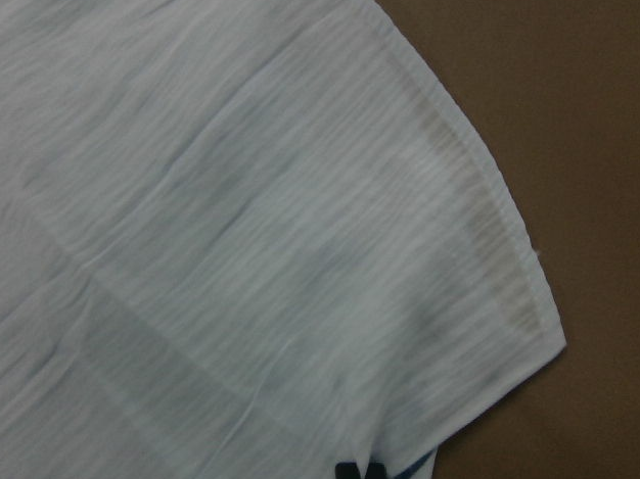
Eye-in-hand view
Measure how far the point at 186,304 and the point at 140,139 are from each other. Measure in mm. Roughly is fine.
Measured point to point, the point at 186,304 and the point at 140,139 are 72 millimetres apart.

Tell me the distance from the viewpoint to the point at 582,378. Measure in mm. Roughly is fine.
The camera sees the point at 582,378 at a depth of 154 millimetres.

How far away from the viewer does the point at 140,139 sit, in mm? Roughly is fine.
From the lens, the point at 140,139 is about 193 millimetres away.

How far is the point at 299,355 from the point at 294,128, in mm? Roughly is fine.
The point at 294,128 lies at a distance from the point at 299,355 of about 87 millimetres.

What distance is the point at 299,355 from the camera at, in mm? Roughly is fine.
From the look of it, the point at 299,355 is 166 millimetres from the camera.

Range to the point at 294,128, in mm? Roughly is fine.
Relative to the camera, the point at 294,128 sits at a depth of 186 millimetres.

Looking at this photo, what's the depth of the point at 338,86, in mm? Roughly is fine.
Looking through the camera, the point at 338,86 is about 188 millimetres away.

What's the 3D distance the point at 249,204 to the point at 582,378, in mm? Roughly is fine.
The point at 582,378 lies at a distance from the point at 249,204 of about 130 millimetres.

